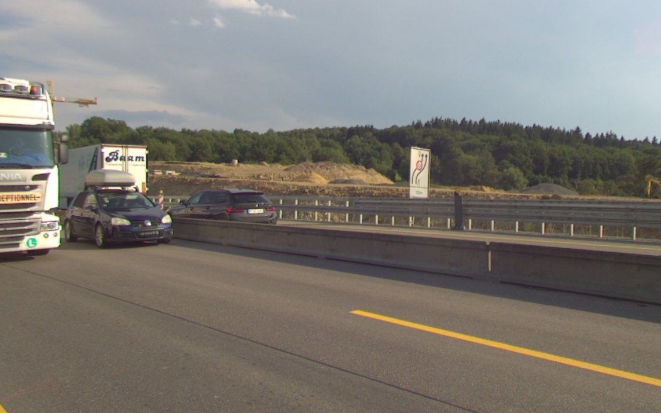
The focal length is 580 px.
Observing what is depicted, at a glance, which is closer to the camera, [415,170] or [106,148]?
[415,170]

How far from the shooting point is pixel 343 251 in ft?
37.5

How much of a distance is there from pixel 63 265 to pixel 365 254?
5.91 meters

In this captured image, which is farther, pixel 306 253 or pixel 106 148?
pixel 106 148

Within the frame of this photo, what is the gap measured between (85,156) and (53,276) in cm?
2693

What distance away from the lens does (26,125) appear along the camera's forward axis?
12.4 meters

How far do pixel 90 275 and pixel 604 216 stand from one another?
542 inches

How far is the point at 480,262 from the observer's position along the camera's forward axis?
891cm

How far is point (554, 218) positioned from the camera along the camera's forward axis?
58.9 ft

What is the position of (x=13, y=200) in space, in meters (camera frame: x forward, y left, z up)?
(12.19, 6.37, 0.14)

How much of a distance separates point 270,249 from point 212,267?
8.29ft

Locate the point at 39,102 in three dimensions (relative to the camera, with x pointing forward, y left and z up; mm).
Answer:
(12686, 6171, 2178)

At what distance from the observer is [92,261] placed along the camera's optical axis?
40.5ft

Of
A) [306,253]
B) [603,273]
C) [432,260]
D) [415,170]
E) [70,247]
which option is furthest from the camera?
[415,170]

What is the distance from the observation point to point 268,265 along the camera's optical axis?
11.2m

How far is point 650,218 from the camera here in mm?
15534

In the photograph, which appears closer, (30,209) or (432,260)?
(432,260)

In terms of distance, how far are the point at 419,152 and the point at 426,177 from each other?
1.09 meters

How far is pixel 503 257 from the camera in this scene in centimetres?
855

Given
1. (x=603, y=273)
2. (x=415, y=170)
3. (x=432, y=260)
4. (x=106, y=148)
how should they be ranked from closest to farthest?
(x=603, y=273), (x=432, y=260), (x=415, y=170), (x=106, y=148)

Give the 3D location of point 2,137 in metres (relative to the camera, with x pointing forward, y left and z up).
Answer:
(13.97, 7.60, 1.57)

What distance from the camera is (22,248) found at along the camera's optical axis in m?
12.3

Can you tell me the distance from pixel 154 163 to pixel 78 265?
22.3m
